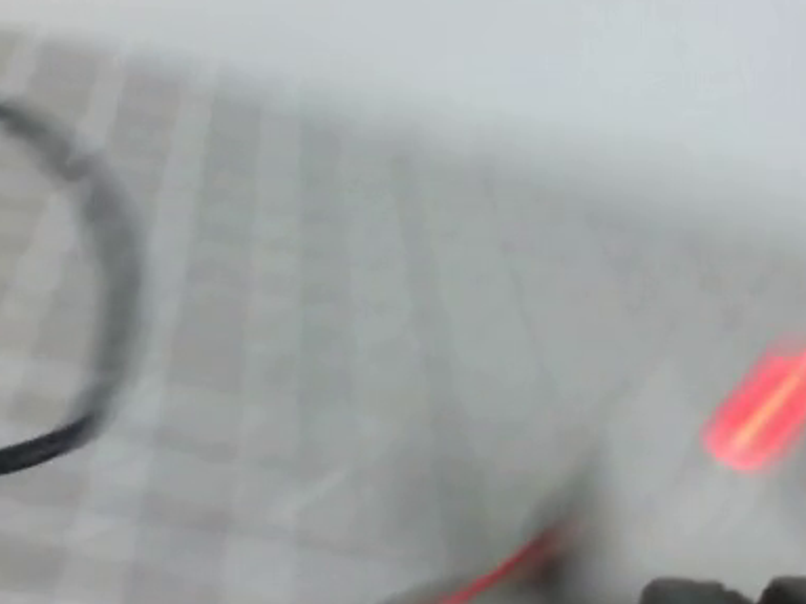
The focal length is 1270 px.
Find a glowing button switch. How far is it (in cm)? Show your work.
Location: (767, 410)
Endpoints: (742, 382), (800, 433)
Span in the image = √((800 − 742)² + (433 − 382)²) = 77 px
Real span ≈ 2.1 cm
Depth = focal length × real span ÷ span in the image = 1270 × 2.1 ÷ 77 = 34.6 cm
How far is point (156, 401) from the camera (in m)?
0.45
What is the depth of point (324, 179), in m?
0.66
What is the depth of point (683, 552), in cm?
34.3
